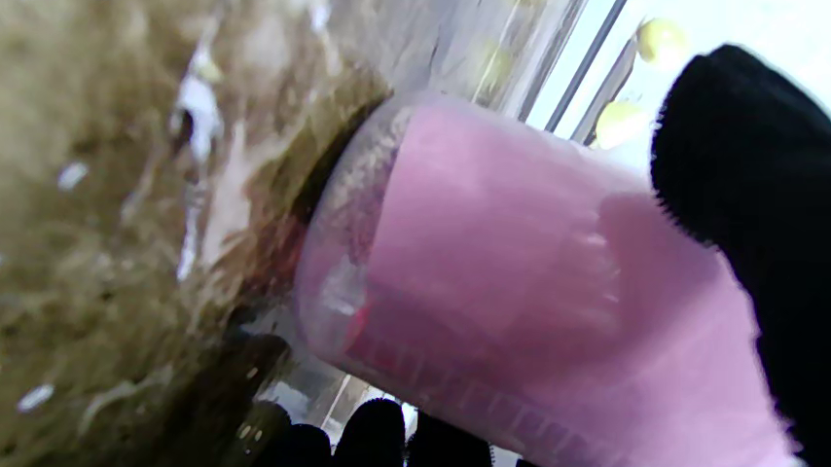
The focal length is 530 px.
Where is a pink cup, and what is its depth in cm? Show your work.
Position in the image: (508, 291)
Endpoints: (501, 445), (631, 172)
Size in the image = sqrt((631 - 501)^2 + (445 - 172)^2) = 302 px
Actual size ≈ 5.4 cm
Depth = focal length * actual size / size in the image = 530 * 5.4 / 302 = 9.5 cm
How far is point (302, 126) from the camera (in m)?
0.080
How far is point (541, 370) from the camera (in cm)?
8.8
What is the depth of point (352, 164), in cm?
9.1
